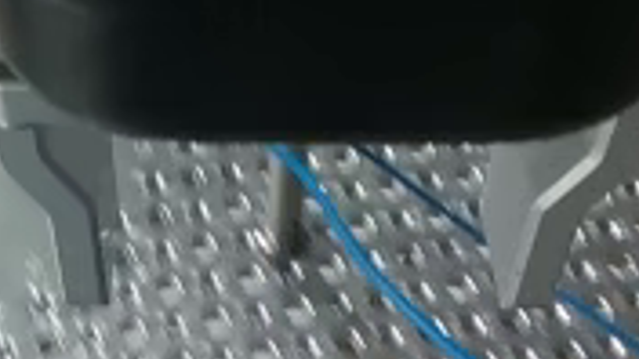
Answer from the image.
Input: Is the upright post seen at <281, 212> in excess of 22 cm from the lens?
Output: yep
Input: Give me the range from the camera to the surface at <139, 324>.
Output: It's about 36.6 cm away.
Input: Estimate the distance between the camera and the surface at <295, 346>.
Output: The camera is 36.6 cm from the surface at <295, 346>.
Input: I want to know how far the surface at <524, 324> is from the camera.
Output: 37.6 cm.
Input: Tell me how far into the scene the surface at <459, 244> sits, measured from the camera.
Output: About 39.0 cm.
